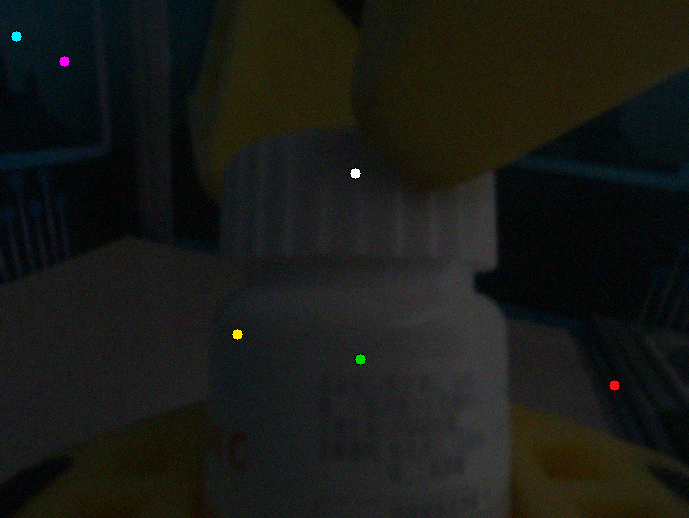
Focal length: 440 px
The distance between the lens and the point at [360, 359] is 2 inches.
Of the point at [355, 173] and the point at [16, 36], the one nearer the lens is the point at [355, 173].
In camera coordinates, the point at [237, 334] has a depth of 2 inches.
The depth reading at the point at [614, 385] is 20 inches.
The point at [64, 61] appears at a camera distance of 22 inches.
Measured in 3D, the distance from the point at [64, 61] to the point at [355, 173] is 27 inches.
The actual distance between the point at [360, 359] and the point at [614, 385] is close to 22 inches.
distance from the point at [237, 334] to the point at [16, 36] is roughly 25 inches
